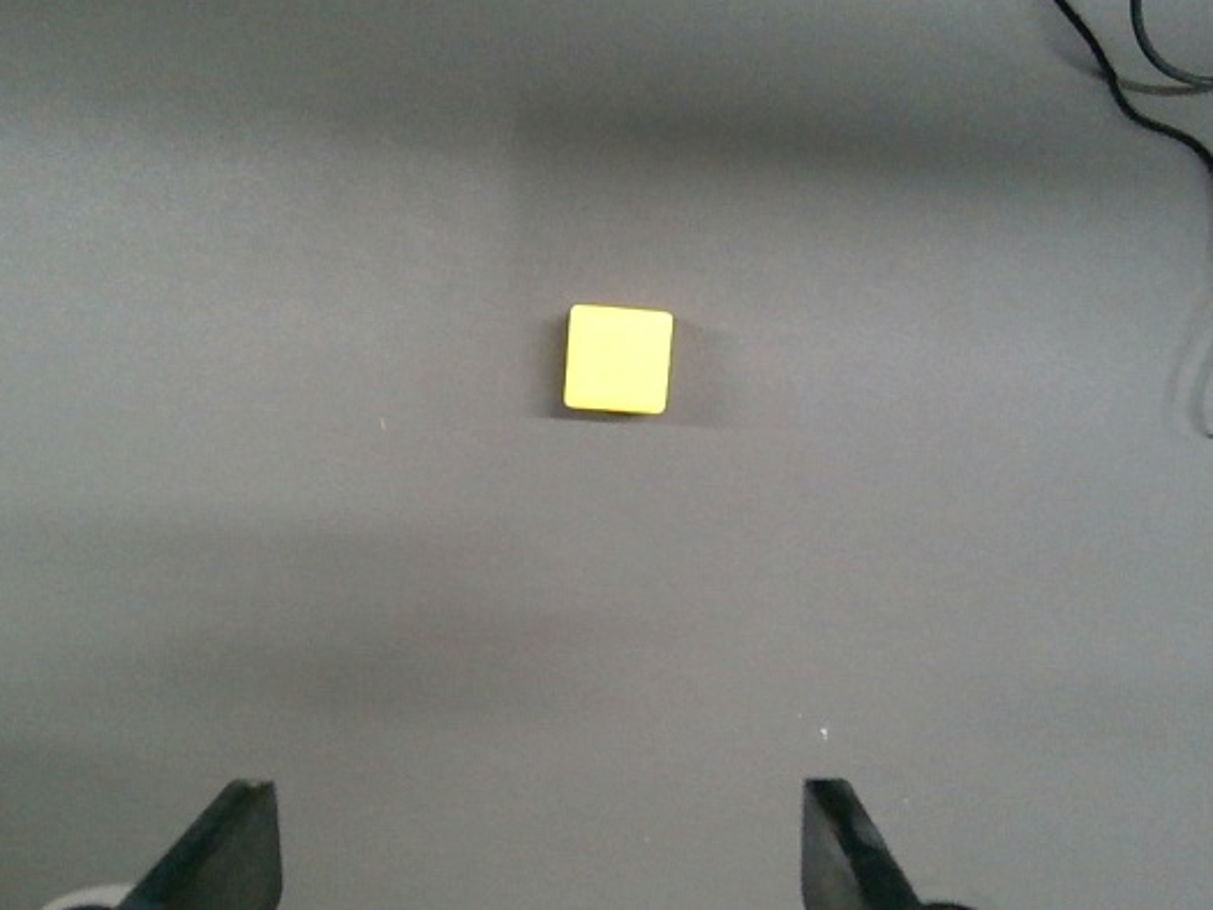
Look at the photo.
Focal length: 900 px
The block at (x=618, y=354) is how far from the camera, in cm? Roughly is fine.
44
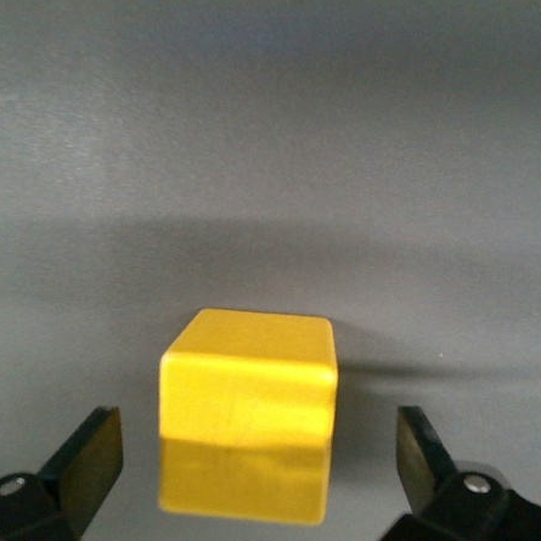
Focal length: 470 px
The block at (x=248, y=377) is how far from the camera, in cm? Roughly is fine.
13
